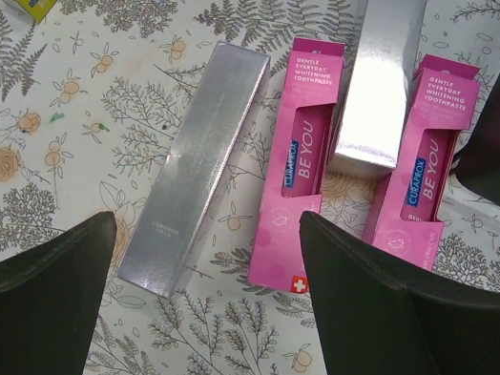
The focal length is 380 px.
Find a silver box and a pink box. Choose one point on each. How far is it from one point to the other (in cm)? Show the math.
Silver box: at (375, 110), depth ≈ 23.2 cm
Pink box: at (301, 141), depth ≈ 24.8 cm
Difference across the image ≈ 4.6 cm
Depth difference = 24.8 - 23.2 = 1.6 cm
Total distance = √(difference across the image² + depth difference²) = √(4.6² + 1.6²) = 4.9 cm
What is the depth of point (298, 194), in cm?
24.0
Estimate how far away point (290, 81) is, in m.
0.252
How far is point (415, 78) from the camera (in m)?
0.256
